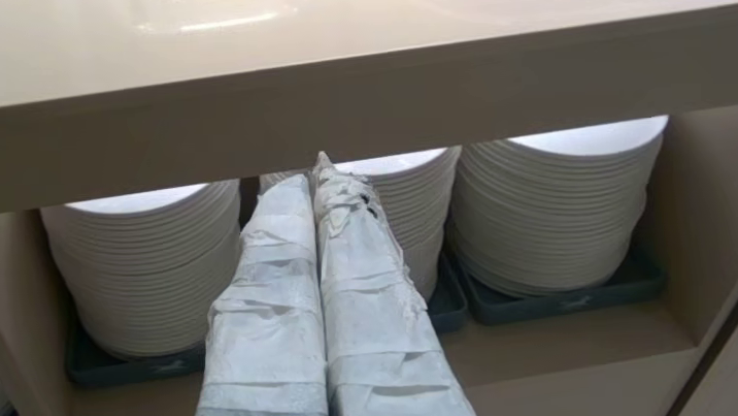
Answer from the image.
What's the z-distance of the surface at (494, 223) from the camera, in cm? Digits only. 86.2
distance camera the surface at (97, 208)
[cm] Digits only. 64.4
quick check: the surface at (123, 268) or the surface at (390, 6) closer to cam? surface at (390, 6)
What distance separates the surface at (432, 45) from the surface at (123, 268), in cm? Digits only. 41.9
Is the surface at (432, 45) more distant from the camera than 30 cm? Yes.
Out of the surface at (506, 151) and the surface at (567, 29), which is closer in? surface at (567, 29)
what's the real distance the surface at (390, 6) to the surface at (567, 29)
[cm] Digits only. 13.2
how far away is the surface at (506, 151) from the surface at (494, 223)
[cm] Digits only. 10.9
